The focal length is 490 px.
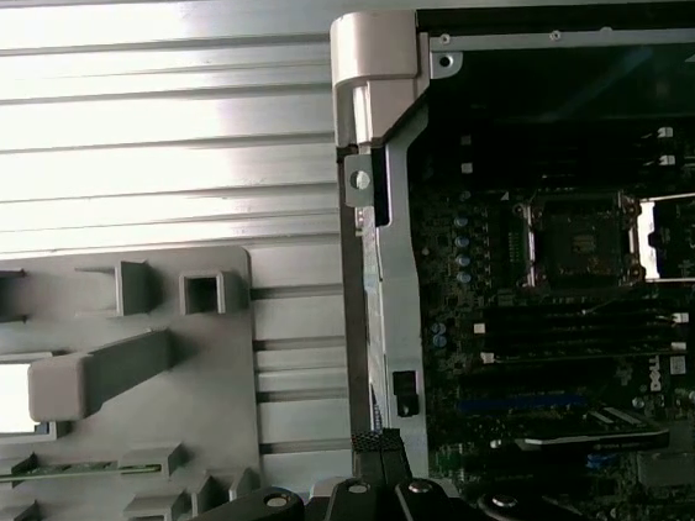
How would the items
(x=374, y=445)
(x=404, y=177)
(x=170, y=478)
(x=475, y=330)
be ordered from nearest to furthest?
(x=374, y=445) → (x=404, y=177) → (x=475, y=330) → (x=170, y=478)

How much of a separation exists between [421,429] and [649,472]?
253 millimetres

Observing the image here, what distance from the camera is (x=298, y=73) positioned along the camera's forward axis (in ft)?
1.27

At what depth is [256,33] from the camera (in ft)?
1.27

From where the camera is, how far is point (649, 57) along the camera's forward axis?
24.4 centimetres

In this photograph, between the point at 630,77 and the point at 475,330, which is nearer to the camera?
the point at 630,77

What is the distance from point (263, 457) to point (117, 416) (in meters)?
0.11

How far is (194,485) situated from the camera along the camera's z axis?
0.37 meters

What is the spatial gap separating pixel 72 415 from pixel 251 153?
226mm

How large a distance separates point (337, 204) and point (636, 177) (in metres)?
0.23

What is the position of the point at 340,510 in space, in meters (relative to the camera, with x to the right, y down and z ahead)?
(-0.001, 0.050, 0.098)

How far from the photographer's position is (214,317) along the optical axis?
0.37 m

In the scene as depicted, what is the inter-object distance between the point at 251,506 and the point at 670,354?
371mm

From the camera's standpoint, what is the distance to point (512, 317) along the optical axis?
0.36 m

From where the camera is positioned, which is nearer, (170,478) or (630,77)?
(630,77)

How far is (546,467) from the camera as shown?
35.7cm

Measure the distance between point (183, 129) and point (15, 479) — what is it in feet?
0.92

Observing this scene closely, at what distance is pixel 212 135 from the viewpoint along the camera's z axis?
0.38 meters

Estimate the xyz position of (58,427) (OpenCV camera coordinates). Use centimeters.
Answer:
(-21.4, 12.4, 35.9)

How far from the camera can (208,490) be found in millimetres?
346

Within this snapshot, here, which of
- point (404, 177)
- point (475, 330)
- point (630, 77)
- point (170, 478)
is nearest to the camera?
point (404, 177)

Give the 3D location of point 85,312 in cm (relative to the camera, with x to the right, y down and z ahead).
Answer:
(-19.9, 4.0, 37.1)

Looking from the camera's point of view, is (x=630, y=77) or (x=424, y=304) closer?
(x=630, y=77)
